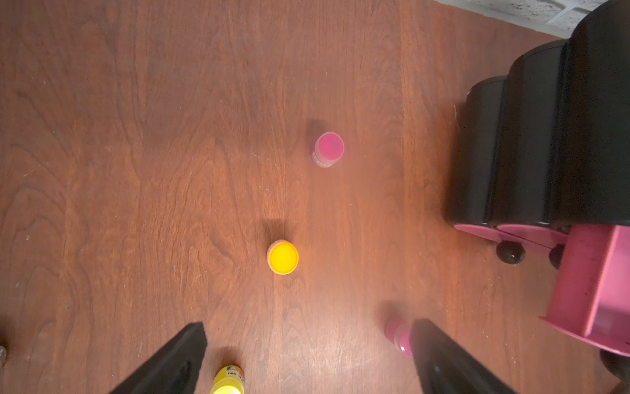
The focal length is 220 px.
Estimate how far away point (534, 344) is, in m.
0.34
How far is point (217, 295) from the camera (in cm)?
25.3
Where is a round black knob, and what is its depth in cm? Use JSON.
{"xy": [510, 251], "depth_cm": 29.2}
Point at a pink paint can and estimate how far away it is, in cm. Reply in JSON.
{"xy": [326, 153], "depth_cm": 25.4}
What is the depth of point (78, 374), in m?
0.22
